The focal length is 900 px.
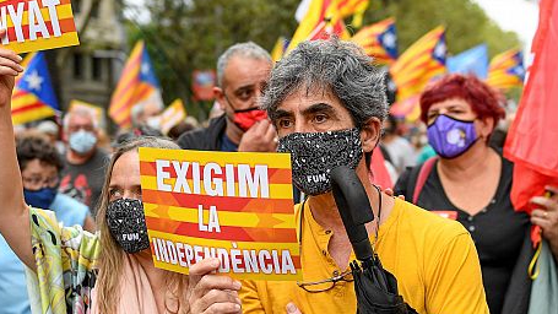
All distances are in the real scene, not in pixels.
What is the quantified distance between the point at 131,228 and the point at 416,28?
47.7 m

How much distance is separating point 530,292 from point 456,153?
68 cm

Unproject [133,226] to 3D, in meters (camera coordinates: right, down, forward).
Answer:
(-0.45, 0.22, 2.79)

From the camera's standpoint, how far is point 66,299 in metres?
2.95

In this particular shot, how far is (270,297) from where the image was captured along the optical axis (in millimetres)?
2449

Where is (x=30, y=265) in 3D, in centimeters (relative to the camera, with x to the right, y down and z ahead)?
(-81, 35, 291)

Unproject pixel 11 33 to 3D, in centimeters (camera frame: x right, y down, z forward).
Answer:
(-80, -37, 268)

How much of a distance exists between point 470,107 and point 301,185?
1.94 m

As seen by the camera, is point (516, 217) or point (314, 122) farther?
point (516, 217)

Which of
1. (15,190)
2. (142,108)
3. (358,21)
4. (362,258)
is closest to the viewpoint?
(362,258)

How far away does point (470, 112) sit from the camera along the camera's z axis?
4.07m

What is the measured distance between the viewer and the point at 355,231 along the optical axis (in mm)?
2092

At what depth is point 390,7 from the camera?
4377 centimetres

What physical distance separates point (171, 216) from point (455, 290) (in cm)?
76

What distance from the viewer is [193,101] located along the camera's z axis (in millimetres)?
30887

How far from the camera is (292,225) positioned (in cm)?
212

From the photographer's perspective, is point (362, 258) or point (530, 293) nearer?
point (362, 258)

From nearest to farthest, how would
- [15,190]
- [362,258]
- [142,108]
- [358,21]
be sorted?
[362,258] → [15,190] → [358,21] → [142,108]

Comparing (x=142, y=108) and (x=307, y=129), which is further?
(x=142, y=108)

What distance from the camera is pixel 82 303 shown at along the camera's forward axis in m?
2.96

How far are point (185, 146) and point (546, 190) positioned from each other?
6.34ft

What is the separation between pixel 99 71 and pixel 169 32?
19220 millimetres

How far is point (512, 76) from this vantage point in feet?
53.3
